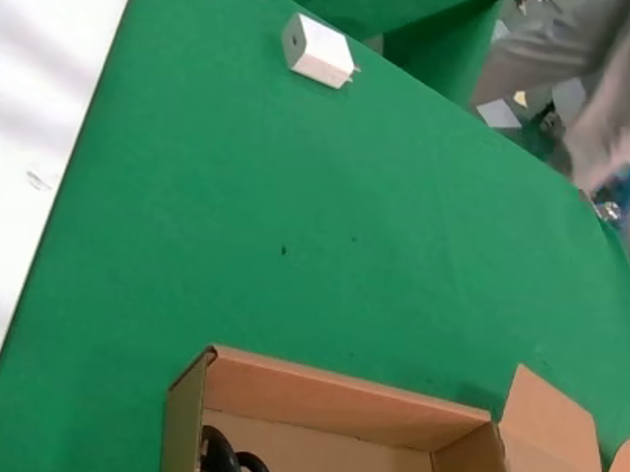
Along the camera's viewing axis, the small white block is 51 cm out.
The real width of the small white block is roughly 7 cm.
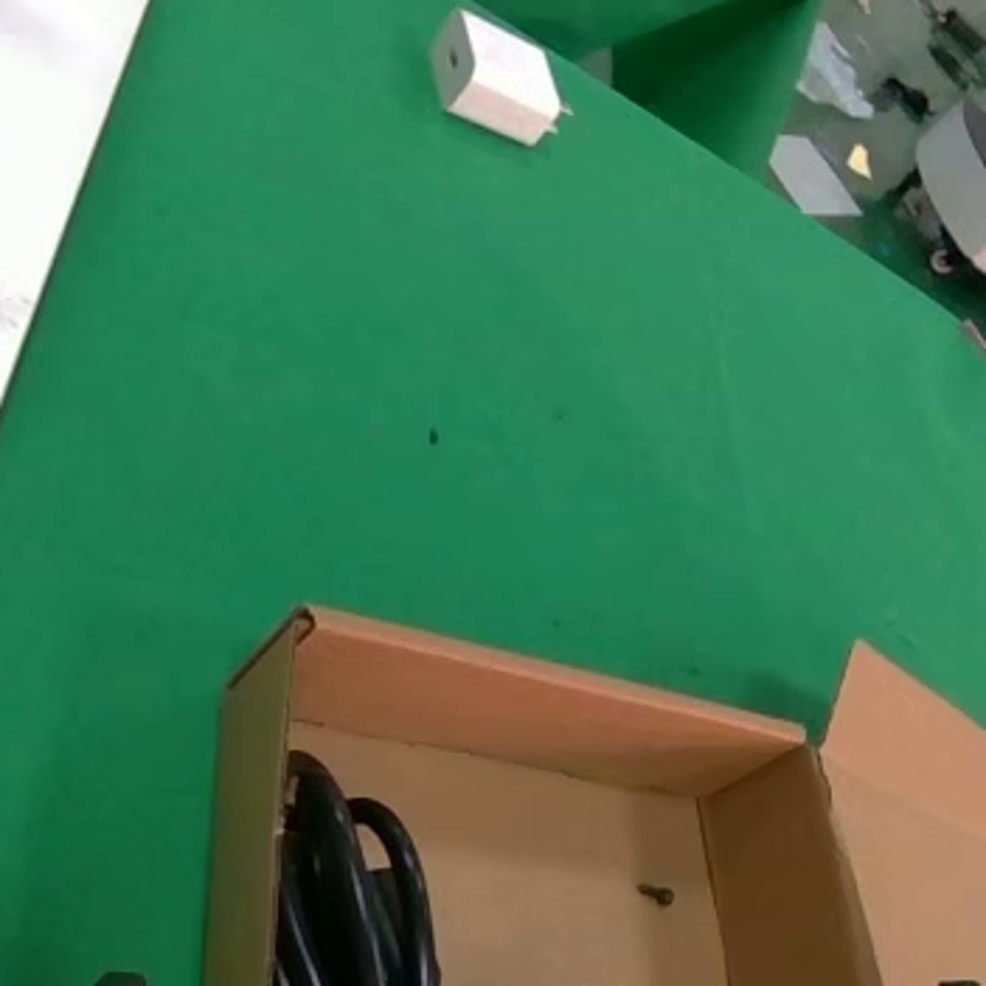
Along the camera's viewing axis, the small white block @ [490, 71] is 51 cm out.
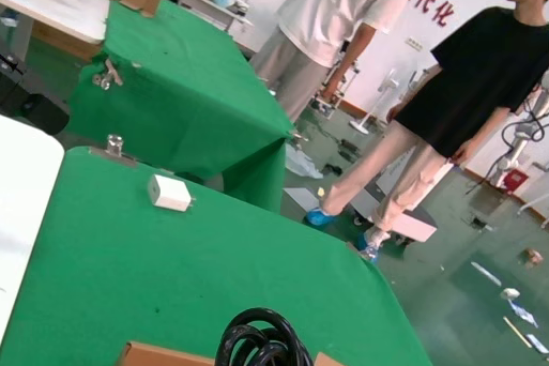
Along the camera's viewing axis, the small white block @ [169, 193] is 61 cm out.
